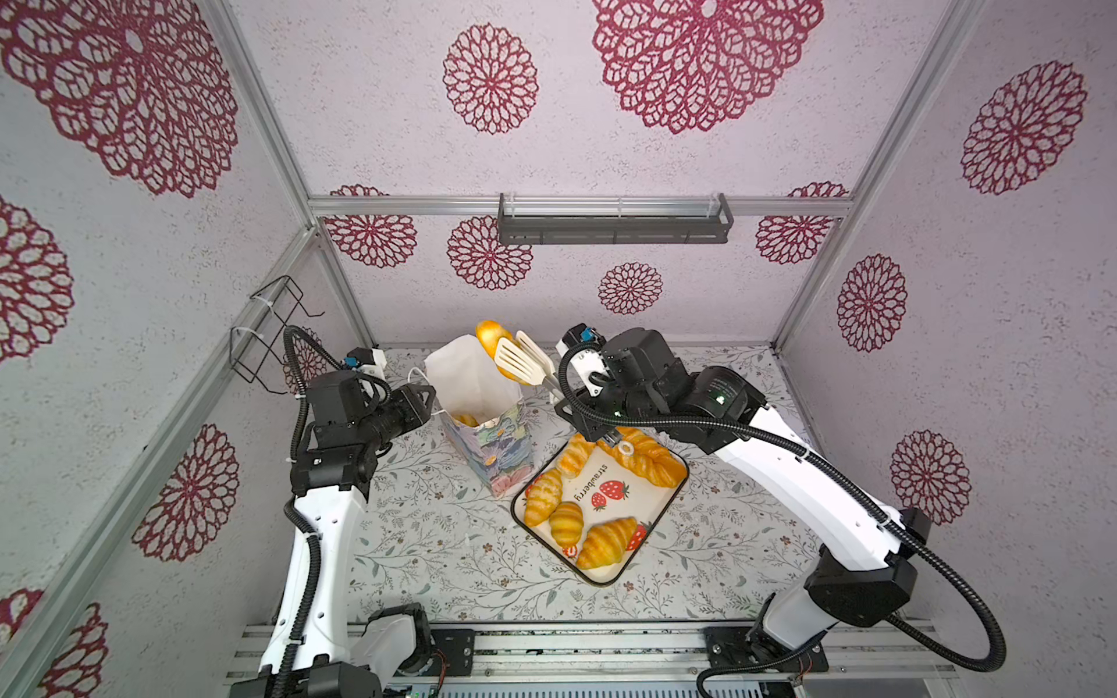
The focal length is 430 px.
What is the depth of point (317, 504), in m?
0.480
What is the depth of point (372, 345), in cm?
125.7
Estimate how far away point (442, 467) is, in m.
0.994
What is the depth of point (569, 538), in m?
0.867
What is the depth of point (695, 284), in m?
1.143
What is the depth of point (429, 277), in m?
1.110
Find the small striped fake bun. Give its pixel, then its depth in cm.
(566, 520), 87.0 cm
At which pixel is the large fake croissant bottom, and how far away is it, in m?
(604, 544), 0.830 m
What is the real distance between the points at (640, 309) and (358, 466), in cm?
88.8
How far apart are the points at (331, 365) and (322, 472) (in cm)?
18.8
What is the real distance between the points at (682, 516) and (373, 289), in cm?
94.1
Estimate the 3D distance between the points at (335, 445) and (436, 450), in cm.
48.3
